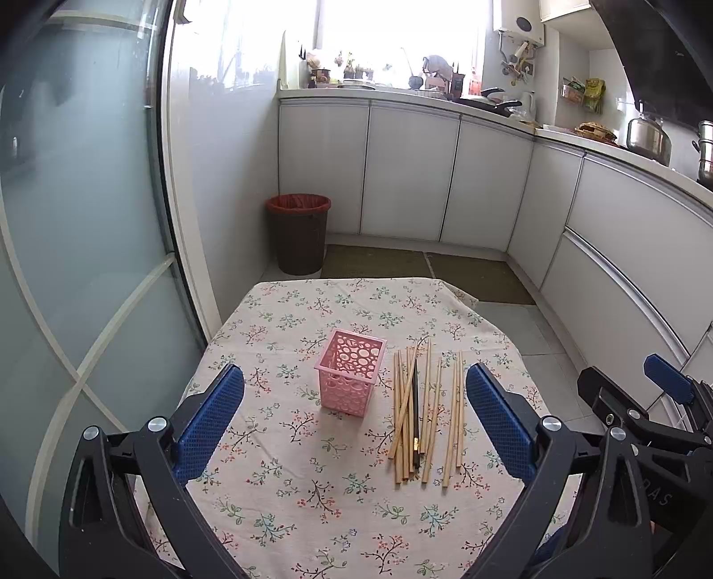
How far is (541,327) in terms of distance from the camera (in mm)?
964

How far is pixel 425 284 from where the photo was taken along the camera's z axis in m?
0.655

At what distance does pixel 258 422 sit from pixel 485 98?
1.620 meters

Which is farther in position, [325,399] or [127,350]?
[325,399]

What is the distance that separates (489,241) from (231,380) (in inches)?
57.67

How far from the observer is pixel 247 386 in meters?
0.400

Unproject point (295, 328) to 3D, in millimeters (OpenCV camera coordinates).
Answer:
(-118, 72, 522)

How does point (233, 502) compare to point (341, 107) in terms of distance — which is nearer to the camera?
point (233, 502)

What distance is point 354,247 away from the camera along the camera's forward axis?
4.508ft

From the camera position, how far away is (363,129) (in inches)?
40.98

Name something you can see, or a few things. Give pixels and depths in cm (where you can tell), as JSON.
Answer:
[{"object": "red liner", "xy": [299, 202]}, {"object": "pink perforated square holder", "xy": [352, 379], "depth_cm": 32.3}, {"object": "floral tablecloth", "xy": [312, 503], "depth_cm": 26.1}, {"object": "glass door", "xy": [67, 223]}]

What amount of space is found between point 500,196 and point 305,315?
1.139m

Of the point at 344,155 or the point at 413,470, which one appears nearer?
the point at 413,470

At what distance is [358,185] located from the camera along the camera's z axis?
1190 mm

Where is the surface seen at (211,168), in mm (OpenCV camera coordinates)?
(-384, -327, 604)

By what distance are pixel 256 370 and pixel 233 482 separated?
20.0 centimetres

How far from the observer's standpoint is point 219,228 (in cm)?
71.9

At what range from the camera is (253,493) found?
0.260 metres
